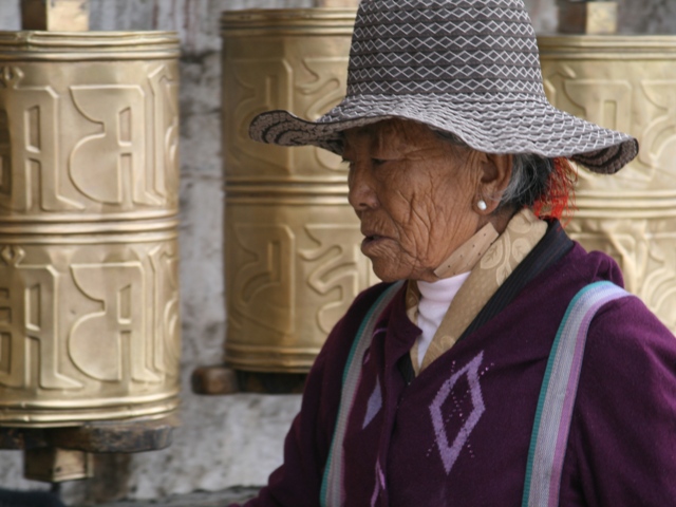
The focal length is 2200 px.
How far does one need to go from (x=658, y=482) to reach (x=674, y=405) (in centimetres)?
11

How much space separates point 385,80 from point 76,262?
7.01 ft

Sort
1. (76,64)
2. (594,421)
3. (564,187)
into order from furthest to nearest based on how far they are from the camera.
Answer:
(76,64)
(564,187)
(594,421)

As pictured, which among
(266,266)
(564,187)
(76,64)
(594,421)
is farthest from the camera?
(266,266)

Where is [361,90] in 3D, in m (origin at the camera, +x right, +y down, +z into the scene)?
(0.04, -0.26, 3.45)

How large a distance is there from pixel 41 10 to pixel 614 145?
241 cm

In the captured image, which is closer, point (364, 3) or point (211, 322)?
point (364, 3)

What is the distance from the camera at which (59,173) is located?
208 inches

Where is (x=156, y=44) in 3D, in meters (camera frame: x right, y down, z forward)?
(-0.45, -0.52, 5.46)

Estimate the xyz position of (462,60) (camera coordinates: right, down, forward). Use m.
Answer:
(0.19, -0.29, 3.29)

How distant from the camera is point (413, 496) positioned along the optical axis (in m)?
3.25

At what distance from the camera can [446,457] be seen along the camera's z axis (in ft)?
10.5

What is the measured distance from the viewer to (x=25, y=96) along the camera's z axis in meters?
5.21

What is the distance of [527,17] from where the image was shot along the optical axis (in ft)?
11.2

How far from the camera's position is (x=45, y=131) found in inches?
206

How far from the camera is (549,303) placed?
3.23 meters

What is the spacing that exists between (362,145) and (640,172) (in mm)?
2746

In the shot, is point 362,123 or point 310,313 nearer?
point 362,123

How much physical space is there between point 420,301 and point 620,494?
65 centimetres

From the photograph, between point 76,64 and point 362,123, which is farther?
point 76,64

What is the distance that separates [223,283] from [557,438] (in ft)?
11.4

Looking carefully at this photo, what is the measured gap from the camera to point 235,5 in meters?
6.26

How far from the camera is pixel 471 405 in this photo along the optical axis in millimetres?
3224
